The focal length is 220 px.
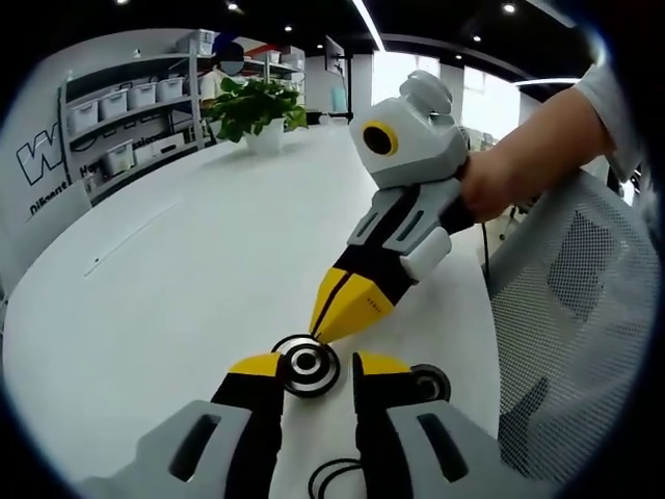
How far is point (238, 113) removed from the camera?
579 millimetres

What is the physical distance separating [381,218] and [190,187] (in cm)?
52.9

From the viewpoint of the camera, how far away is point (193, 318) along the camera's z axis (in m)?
0.176

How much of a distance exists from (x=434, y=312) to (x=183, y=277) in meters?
0.277

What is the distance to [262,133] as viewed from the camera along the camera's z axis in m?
0.655

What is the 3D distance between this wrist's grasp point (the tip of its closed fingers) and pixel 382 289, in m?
0.047

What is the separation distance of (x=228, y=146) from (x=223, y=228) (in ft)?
3.048

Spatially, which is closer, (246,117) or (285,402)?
(285,402)

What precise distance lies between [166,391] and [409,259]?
0.675ft

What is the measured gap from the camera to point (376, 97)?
164.02 inches

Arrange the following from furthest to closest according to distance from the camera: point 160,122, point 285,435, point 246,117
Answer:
point 160,122, point 246,117, point 285,435

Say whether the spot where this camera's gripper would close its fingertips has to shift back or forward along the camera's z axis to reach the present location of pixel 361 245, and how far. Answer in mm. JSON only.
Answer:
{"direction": "forward", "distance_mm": 39}

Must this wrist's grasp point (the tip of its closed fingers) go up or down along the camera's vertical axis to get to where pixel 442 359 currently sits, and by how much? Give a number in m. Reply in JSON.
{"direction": "down", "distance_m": 0.029}

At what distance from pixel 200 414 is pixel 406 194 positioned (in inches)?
6.93

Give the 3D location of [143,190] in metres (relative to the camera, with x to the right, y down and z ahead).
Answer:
(-0.617, -0.208, 0.524)

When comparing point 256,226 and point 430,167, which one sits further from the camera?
point 256,226

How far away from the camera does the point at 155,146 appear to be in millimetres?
1598

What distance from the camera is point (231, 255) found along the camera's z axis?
9.99 inches

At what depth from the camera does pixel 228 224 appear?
31.5 centimetres

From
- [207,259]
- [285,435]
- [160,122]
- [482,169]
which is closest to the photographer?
[285,435]

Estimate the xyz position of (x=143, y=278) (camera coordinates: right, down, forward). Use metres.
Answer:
(-0.243, 0.033, 0.214)

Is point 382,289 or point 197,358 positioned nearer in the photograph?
point 382,289

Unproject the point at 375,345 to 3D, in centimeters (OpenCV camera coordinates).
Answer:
(3.9, 7.5, 16.3)

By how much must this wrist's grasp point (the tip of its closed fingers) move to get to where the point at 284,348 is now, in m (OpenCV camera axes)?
(-0.034, 0.009, 0.027)

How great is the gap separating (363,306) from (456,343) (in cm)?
11.2

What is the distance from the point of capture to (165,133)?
1900 millimetres

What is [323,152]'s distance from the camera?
2.271 ft
